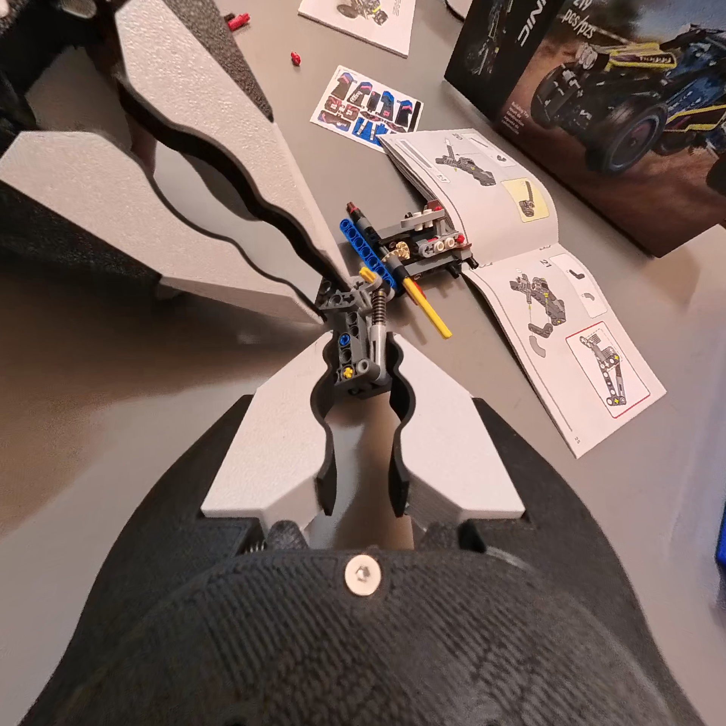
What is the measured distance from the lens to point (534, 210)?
23.0cm

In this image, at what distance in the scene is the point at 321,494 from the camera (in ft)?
0.239

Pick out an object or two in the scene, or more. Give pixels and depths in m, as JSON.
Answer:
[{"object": "sticker sheet", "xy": [365, 106], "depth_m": 0.249}, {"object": "long yellow axle", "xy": [428, 310], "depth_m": 0.154}, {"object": "open instruction booklet", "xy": [530, 275], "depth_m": 0.217}, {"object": "partly built chassis", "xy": [416, 243], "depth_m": 0.192}]

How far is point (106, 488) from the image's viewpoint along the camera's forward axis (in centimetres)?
12.2

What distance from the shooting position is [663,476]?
0.190 m

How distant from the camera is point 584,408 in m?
0.192

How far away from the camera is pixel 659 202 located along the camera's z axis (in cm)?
24.2

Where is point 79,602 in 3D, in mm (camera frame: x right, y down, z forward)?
(-101, 85, 108)

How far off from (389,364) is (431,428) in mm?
50

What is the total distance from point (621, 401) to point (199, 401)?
0.255 meters

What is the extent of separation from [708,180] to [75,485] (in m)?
0.413

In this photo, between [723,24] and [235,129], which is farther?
[723,24]

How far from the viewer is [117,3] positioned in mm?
80

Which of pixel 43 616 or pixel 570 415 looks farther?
pixel 570 415

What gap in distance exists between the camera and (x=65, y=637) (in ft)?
0.343

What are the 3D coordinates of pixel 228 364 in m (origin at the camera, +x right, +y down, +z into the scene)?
(-0.066, 0.001, 0.150)

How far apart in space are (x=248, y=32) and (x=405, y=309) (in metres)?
0.268

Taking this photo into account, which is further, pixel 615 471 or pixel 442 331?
pixel 615 471
